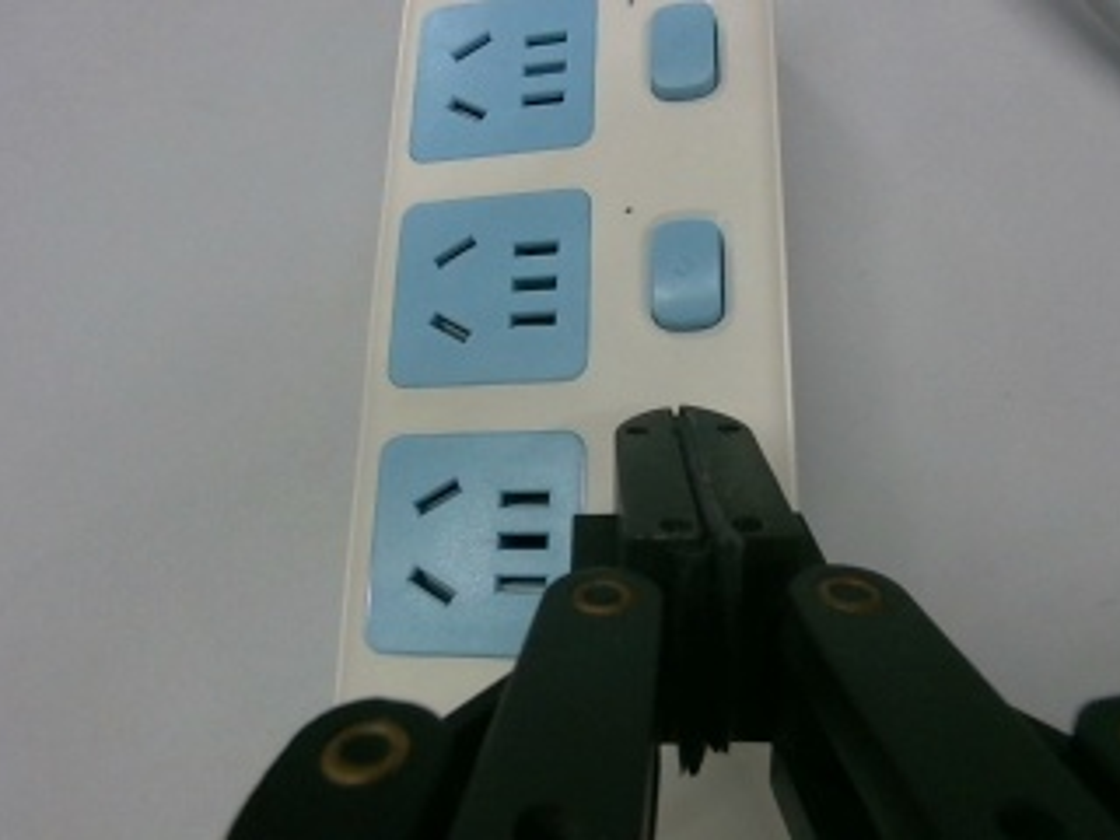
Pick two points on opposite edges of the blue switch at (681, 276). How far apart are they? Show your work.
True size: about 1.1 cm
Edge pixels: (652, 276), (722, 276)
Size in the image = 722 - 652 = 70 px
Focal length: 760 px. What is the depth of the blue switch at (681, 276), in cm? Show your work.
Distance = focal length * true size / size in the image = 760 * 1.1 / 70 = 11.9 cm
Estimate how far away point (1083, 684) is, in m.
0.121
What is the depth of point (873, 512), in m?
0.134
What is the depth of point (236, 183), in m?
0.182
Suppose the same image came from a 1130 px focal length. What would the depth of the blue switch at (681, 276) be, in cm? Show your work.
Distance = focal length * true size / size in the image = 1130 * 1.1 / 70 = 17.8 cm
